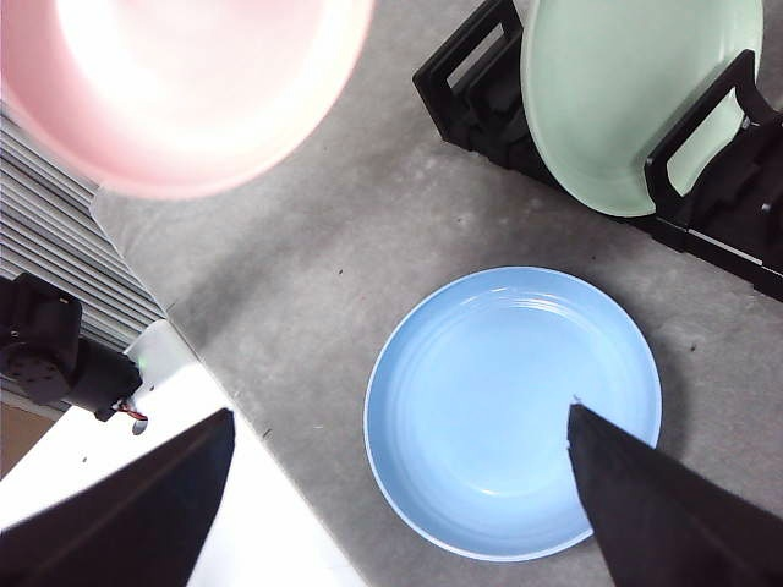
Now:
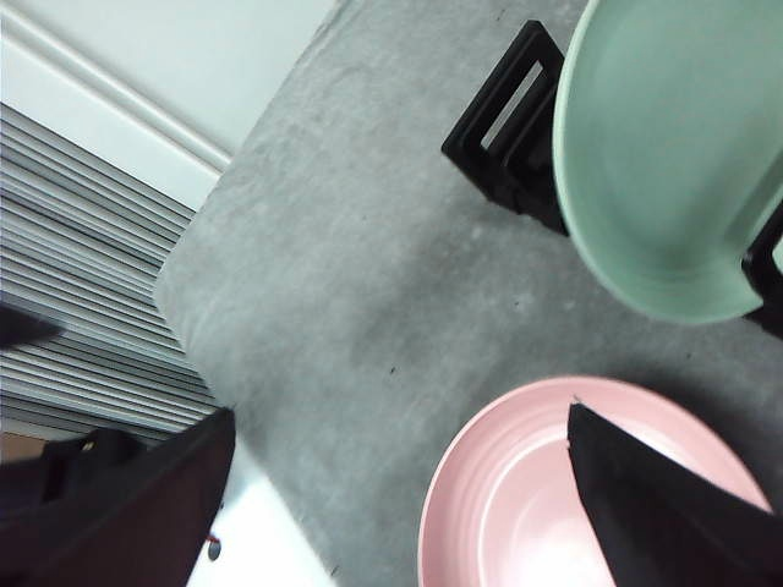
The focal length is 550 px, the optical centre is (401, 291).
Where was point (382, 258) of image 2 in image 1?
[339, 181]
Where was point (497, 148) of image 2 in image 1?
[460, 88]
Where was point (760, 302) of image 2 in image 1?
[653, 207]
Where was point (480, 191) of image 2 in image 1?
[437, 130]
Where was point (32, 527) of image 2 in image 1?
on the gripper
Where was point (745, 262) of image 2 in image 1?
[647, 166]
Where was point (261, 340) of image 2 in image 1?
[208, 248]
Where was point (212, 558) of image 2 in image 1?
[136, 433]
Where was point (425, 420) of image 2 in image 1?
[367, 310]
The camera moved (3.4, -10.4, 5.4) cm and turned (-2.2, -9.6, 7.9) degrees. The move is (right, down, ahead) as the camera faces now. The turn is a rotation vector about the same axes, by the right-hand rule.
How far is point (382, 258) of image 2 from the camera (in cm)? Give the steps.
Match in image 1: (339, 181)
Lens distortion: small
Corrected for the turn = (339, 181) rotated by (2.2, 9.6, -7.9) degrees = (415, 163)
Parallax in y = 163 - 258 = -95 px
Pixels from centre = 163 - 291 = -128 px
Depth = (focal length * move down - pixels from centre * move ahead) / parallax = (550 * (-10.4) - (-128) * 5.4) / (-95) = (-5720 - (-691.2)) / (-95) = -5028.8 / (-95) = 52.9 cm
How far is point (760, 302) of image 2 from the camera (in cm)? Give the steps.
Match in image 1: (653, 207)
Lens distortion: small
Corrected for the turn = (653, 207) rotated by (2.2, 9.6, -7.9) degrees = (760, 132)
Parallax in y = 132 - 302 = -170 px
Pixels from centre = 132 - 291 = -159 px
Depth = (focal length * move down - pixels from centre * move ahead) / parallax = (550 * (-10.4) - (-159) * 5.4) / (-170) = (-5720 - (-858.6)) / (-170) = -4861.4 / (-170) = 28.6 cm
